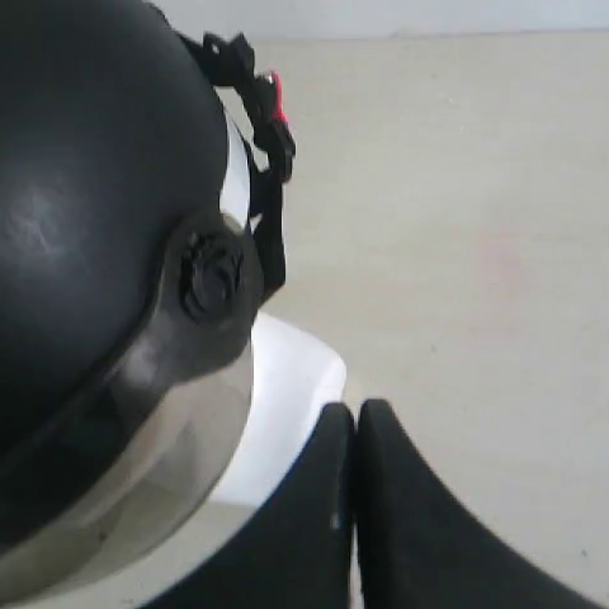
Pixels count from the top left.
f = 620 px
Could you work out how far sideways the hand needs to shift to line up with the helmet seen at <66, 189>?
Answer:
0.081m to the left
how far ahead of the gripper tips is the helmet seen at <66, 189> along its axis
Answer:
0.076m
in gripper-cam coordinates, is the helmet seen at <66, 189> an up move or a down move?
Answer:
up
